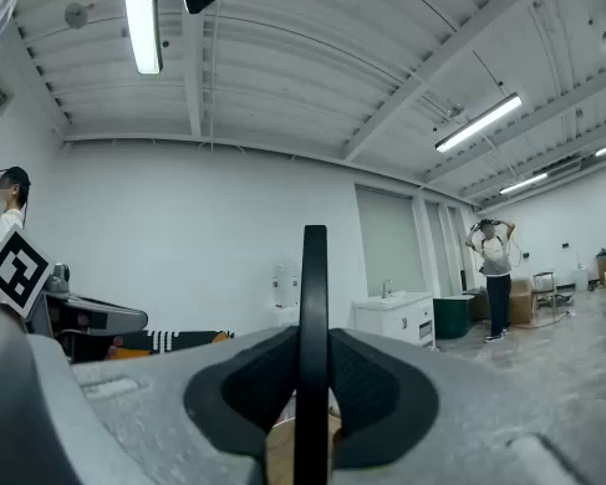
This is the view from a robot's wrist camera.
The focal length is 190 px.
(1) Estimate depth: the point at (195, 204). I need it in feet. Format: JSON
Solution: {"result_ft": 6.1}
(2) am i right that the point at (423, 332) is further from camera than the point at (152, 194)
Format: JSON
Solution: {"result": true}
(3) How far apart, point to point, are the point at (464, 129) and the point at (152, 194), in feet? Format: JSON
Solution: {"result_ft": 11.6}
